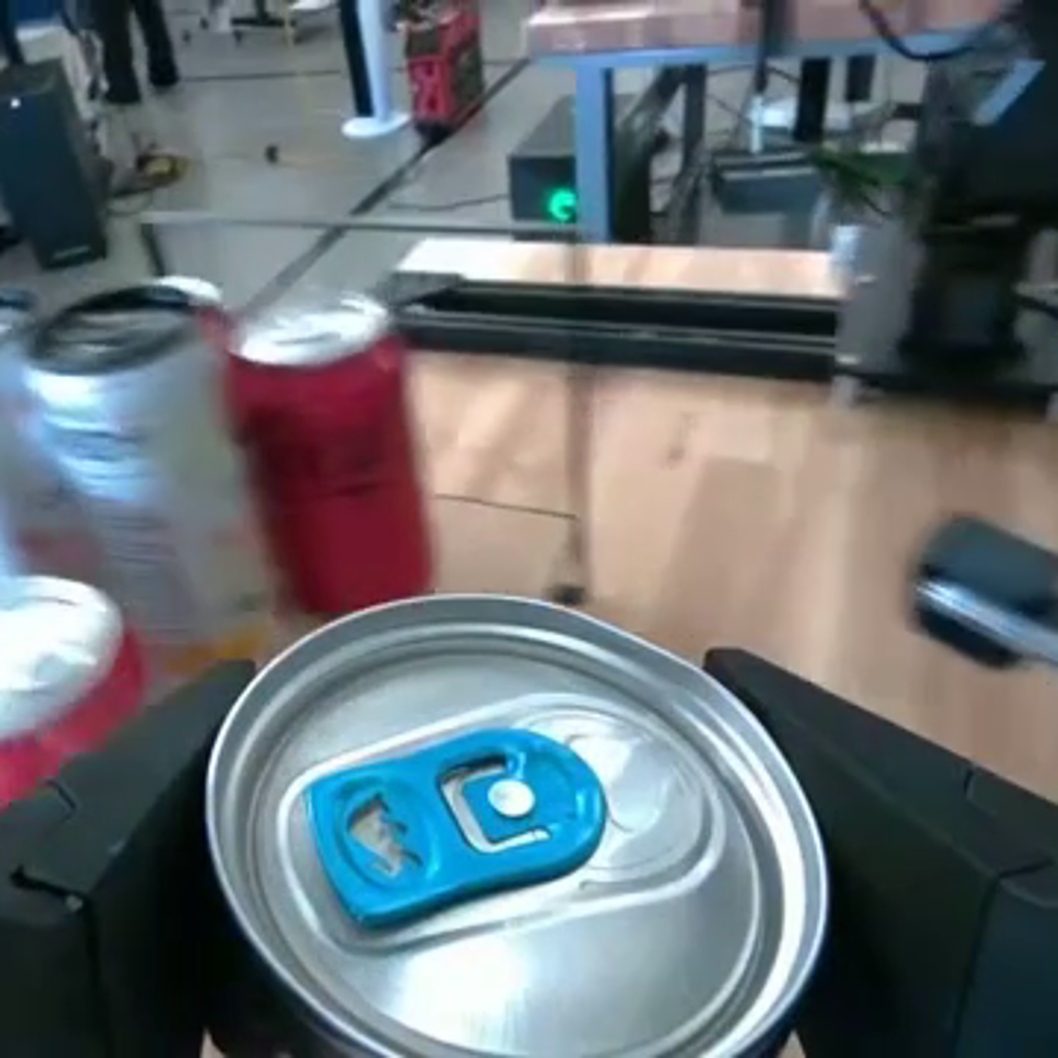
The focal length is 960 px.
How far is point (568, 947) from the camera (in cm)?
7.7
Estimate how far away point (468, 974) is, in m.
0.076
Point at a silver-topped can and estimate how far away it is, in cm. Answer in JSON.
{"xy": [521, 856], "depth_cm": 8.1}
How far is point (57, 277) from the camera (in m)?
3.429
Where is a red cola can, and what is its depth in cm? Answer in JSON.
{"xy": [13, 680], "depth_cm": 22.0}
